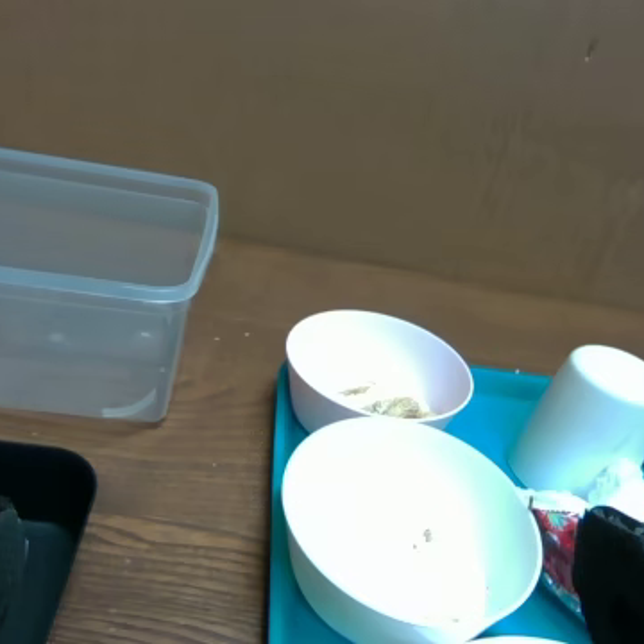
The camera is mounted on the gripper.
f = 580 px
Q: Could the gripper sweep through the whole right half of the photo and hit the cup?
A: yes
Q: Suppose a grasp at the current spot misses the cup. Seen from the camera, which side of the empty grasp is the cup on, right or left?
A: right
